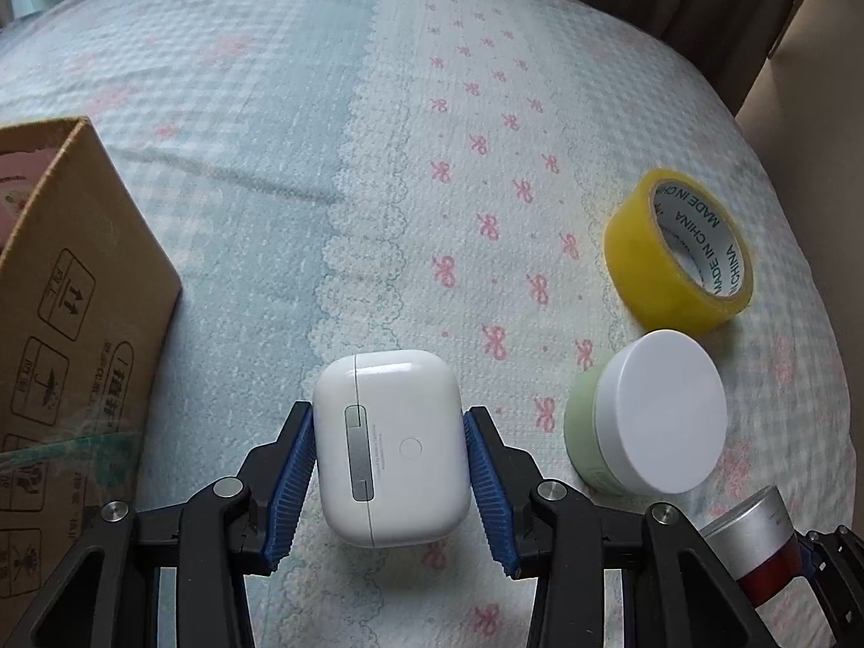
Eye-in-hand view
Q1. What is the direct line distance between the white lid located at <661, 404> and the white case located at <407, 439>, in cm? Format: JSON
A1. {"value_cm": 10.0}

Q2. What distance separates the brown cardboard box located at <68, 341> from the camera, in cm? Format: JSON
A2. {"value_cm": 8.4}

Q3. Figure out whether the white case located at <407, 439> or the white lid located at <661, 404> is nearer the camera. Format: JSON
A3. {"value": "white case"}

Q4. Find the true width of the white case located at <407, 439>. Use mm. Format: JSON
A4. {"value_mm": 40}

